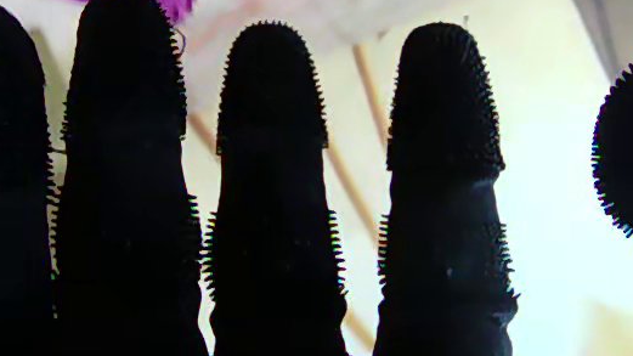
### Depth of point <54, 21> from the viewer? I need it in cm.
24.8 centimeters

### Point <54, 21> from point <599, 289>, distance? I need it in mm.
538 millimeters

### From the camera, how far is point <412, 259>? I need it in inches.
4.2 inches

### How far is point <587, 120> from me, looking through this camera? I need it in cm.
65.6 centimeters

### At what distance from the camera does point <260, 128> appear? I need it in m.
0.108 meters

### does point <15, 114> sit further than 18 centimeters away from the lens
no

